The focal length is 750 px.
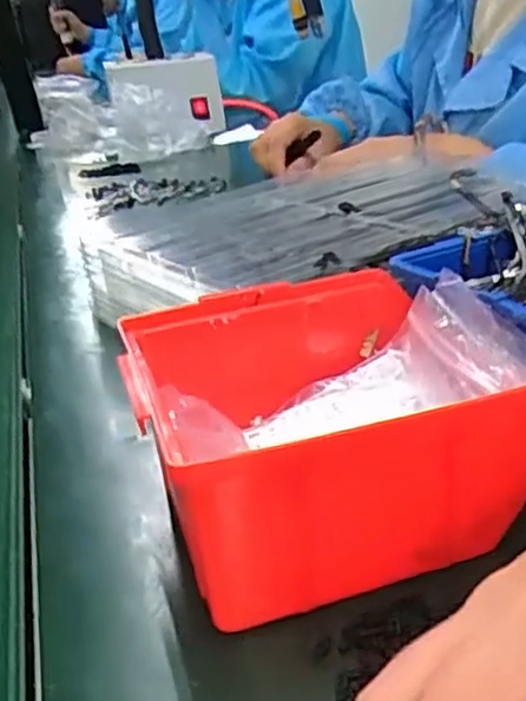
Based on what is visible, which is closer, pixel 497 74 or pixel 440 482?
pixel 440 482

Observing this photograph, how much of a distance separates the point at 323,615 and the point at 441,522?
1.89 inches

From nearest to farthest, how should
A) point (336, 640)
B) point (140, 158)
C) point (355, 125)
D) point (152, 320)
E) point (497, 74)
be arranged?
point (336, 640) < point (152, 320) < point (497, 74) < point (355, 125) < point (140, 158)

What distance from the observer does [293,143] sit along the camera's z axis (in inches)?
29.27

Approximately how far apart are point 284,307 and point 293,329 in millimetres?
11

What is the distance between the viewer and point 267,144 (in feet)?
2.471

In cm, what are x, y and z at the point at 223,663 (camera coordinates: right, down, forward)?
(-1.2, 9.5, 22.2)

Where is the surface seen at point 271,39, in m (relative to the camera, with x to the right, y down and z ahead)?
(0.018, -0.489, 1.260)

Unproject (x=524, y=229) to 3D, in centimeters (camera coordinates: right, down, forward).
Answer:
(13.0, -5.9, 37.2)

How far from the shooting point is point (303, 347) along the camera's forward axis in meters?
0.330

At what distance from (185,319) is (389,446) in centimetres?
12.5

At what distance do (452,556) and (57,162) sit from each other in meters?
0.858

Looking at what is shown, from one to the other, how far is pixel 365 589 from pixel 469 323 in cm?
10.6

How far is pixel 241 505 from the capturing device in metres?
0.210

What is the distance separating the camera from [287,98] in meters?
1.367

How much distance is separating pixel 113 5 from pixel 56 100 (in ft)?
3.450

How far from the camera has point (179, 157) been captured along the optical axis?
38.86 inches

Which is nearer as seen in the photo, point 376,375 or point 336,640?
point 336,640

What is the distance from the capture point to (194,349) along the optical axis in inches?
12.42

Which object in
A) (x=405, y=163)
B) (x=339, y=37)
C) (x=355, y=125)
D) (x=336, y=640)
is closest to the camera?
(x=336, y=640)

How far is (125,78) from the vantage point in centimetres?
95.3

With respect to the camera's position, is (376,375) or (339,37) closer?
(376,375)

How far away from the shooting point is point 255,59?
128.8 centimetres
